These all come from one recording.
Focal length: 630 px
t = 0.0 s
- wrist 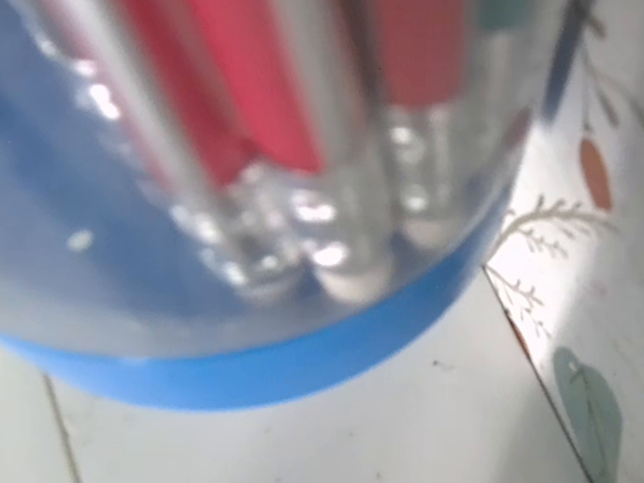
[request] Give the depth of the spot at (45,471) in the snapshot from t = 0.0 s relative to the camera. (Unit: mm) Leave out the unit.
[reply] 110
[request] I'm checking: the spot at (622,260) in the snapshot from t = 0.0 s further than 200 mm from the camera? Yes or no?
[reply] no
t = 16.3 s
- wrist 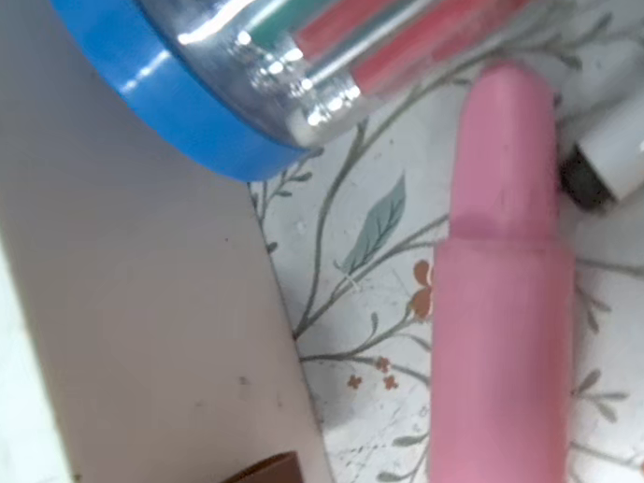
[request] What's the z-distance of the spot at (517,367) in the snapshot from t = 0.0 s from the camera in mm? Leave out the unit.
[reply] 109
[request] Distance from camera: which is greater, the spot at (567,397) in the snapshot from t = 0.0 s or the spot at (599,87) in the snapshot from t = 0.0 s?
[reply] spot at (567,397) in the snapshot from t = 0.0 s
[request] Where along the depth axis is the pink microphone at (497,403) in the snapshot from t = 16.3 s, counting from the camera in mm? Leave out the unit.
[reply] 125
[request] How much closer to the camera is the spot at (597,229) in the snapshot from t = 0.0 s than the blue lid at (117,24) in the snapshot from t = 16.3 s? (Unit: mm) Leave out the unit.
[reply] 53
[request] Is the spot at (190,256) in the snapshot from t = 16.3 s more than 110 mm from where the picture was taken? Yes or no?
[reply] yes
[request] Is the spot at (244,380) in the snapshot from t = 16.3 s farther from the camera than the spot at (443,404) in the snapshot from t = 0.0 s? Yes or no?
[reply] yes
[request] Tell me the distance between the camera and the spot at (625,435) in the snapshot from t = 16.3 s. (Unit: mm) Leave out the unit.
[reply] 139
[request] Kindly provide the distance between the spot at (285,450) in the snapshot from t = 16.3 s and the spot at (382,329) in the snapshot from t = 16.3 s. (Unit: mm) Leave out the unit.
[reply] 39
